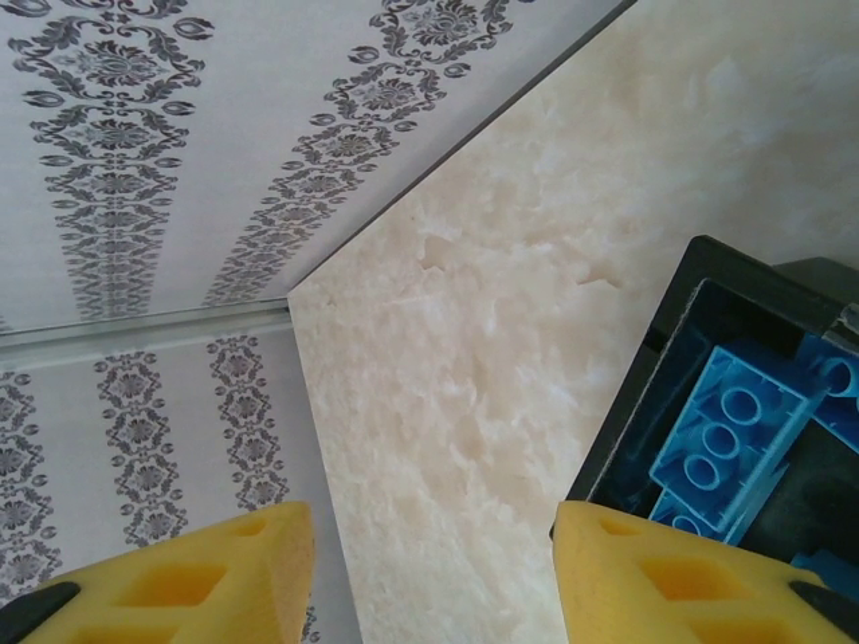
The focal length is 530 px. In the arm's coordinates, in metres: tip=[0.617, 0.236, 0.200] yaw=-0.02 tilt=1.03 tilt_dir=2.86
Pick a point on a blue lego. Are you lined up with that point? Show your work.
Blue lego: pixel (753, 401)
Going straight down, the gripper lands at: (798, 386)
Gap right in the picture ~ -0.013 m
Gap up in the picture ~ -0.009 m
Picture right, in the arm's axes = (cos(yaw), sin(yaw)) = (cos(-0.02), sin(-0.02)) = (1.000, -0.020)
Picture up, in the arm's axes = (-sin(yaw), cos(yaw)) = (0.020, 1.000)
Move = gap right * picture right + gap up * picture up = -0.013 * (1.000, -0.020) + (-0.009) * (0.020, 1.000) = (-0.013, -0.009) m
Target = tip + move = (0.617, 0.236) + (-0.013, -0.009) = (0.604, 0.227) m
Distance to move = sqrt((-0.013)**2 + (-0.009)**2) = 0.016 m
Lined up (within 0.02 m)? 0.016 < 0.02, so yes
